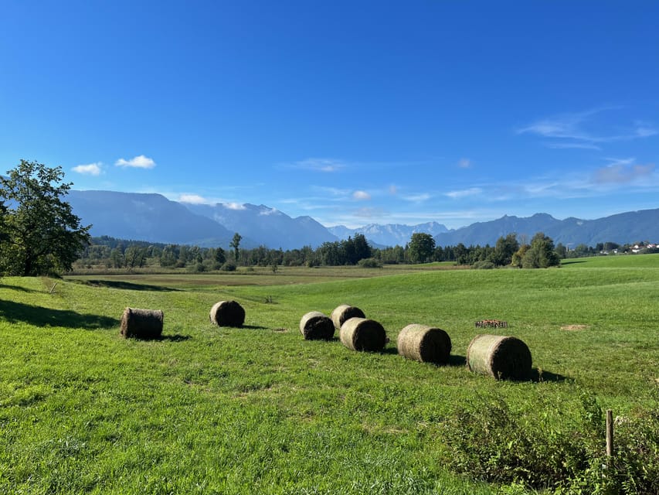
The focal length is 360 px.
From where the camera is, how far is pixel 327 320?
20.5m

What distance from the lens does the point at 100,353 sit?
1448 cm

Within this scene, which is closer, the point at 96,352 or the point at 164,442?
the point at 164,442

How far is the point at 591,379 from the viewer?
13.3 meters

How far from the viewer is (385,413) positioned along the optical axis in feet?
31.8

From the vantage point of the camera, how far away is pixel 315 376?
13047 millimetres

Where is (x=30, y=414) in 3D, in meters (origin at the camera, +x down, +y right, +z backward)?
(3.99, -7.16, -8.64)

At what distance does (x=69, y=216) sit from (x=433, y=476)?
62.5 meters

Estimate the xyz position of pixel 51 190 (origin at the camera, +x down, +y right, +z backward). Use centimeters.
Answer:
(-826, -4048, -5253)

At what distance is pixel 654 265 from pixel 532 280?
44.2 metres

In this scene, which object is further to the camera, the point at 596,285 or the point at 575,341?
the point at 596,285

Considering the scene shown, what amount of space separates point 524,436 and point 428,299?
41.1 metres

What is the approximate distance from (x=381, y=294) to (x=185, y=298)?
94.7 ft

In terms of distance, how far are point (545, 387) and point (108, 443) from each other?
12824 millimetres

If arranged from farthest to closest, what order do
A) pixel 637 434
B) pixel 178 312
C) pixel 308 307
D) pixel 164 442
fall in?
pixel 308 307
pixel 178 312
pixel 164 442
pixel 637 434

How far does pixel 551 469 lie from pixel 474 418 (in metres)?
1.53

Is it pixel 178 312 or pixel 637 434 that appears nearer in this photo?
pixel 637 434

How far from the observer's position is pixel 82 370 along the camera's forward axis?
38.9ft

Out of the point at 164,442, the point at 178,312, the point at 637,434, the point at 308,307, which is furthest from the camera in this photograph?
the point at 308,307

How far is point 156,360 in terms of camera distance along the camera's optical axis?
46.8ft

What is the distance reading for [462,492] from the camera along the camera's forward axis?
615 cm

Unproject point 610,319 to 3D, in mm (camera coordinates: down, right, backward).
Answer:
(5522, 21729, -27891)

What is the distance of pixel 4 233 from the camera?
31172mm
